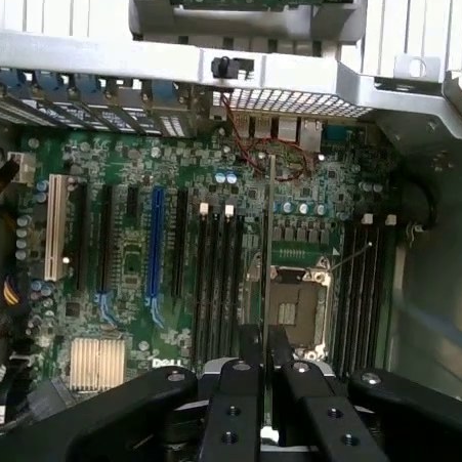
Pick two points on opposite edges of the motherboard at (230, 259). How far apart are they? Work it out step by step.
Real size ≈ 31.0 cm
Endpoints: (16, 262), (380, 257)
Size in pixels = √((380 − 16)² + (262 − 257)²) = 364 px
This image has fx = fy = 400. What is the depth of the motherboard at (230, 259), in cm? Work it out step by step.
Depth = focal length × real size ÷ size in pixels = 400 × 31.0 ÷ 364 = 34.1 cm
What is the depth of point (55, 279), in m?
0.327
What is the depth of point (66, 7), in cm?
34.4
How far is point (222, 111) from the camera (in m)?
0.314
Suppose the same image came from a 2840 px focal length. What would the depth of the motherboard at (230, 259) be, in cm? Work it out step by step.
Depth = focal length × real size ÷ size in pixels = 2840 × 31.0 ÷ 364 = 241.9 cm
